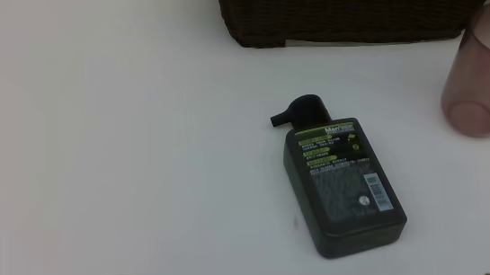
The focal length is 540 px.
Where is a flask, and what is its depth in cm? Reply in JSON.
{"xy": [341, 181], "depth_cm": 39.7}
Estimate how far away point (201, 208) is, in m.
0.420
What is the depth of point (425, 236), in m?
0.418
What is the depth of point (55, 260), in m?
0.387
